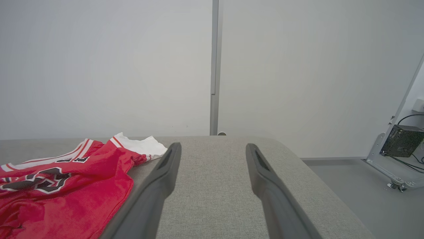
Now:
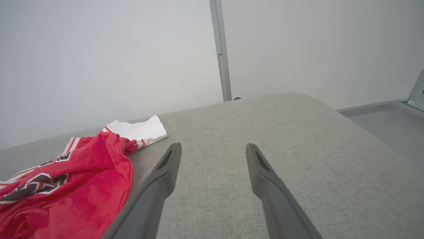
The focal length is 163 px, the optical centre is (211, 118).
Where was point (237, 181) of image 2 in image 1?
[211, 204]
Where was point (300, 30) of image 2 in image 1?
[281, 87]
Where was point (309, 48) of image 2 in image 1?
[287, 102]
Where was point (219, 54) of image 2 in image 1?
[212, 94]
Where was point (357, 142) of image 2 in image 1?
[310, 187]
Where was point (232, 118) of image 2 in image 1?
[215, 152]
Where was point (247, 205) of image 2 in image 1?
[216, 225]
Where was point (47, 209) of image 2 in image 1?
[41, 204]
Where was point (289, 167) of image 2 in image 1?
[253, 199]
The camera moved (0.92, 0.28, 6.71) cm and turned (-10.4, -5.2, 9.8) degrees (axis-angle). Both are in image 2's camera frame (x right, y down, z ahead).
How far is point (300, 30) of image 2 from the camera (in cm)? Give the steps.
Same point in image 1: (281, 87)
Lens distortion: small
With the camera's turn undone = (281, 87) rotated by (10.4, 5.2, -9.8) degrees = (295, 38)
Shift in y = 38 - 30 = 8 px, too small to triangulate
Estimated depth ≈ 57.2 cm
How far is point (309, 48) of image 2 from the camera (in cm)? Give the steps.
Same point in image 1: (287, 102)
Lens distortion: small
With the camera's turn undone = (287, 102) rotated by (10.4, 5.2, -9.8) degrees = (303, 54)
Shift in x = 303 - 309 = -6 px, too small to triangulate
Estimated depth ≈ 61.0 cm
